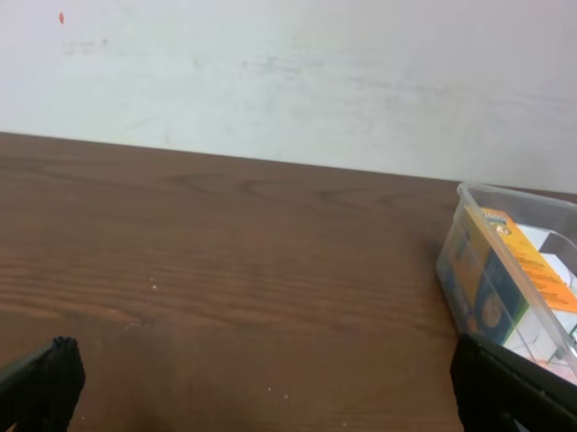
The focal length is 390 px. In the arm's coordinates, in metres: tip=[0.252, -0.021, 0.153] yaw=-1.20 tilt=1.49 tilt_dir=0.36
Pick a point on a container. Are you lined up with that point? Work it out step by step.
Container: pixel (501, 310)
Spot straight below the gripper: below the picture
Gap right in the picture ≈ 0.205 m
Gap up in the picture ≈ 0.152 m
Picture right, in the arm's axes = (cos(yaw), sin(yaw)) = (cos(-1.20), sin(-1.20)) = (0.362, -0.932)
Picture up, in the arm's axes = (-sin(yaw), cos(yaw)) = (0.932, 0.362)
Move = gap right × picture right + gap up × picture up = 0.205 × (0.362, -0.932) + 0.152 × (0.932, 0.362) = (0.216, -0.136) m
New position = tip + move = (0.252, -0.021) + (0.216, -0.136) = (0.468, -0.157) m
Length of the move = √(0.216² + (-0.136)²) = 0.255 m
Lined up (within 0.02 m)? 0.255 ≥ 0.02, so no
